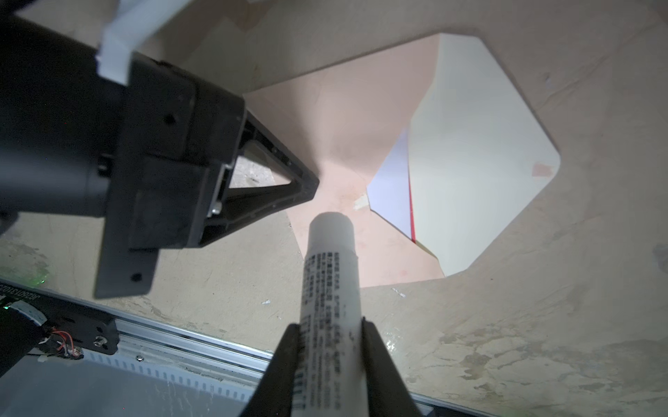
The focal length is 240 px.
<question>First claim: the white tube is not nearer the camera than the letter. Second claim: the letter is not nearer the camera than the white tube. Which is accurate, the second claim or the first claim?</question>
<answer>the second claim</answer>
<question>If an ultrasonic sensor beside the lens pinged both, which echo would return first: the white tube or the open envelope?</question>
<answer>the white tube</answer>
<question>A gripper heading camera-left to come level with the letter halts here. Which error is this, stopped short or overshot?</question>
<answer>overshot</answer>
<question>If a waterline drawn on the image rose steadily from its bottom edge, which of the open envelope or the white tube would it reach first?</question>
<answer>the white tube</answer>
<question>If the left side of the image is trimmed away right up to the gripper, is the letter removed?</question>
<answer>no</answer>
